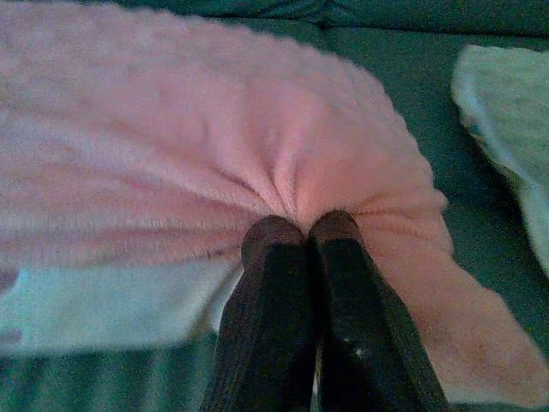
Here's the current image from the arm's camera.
Give me the depth of the spot at pixel (38, 202).
A) 36 mm
B) 102 mm
C) 172 mm
D) 61 mm
B) 102 mm
What distance separates the spot at pixel (420, 287) from the camera?
A) 53 mm
B) 174 mm
C) 29 mm
D) 96 mm
D) 96 mm
What's the as-the-crow-flies distance from the spot at pixel (424, 266) to the spot at pixel (136, 282)?
A) 86 mm
B) 134 mm
A) 86 mm
Depth reading at the spot at pixel (424, 266)?
A) 48 mm
B) 102 mm
B) 102 mm
From where this photo was taken, how far away is the spot at pixel (96, 165)?
A) 189 mm
B) 109 mm
B) 109 mm
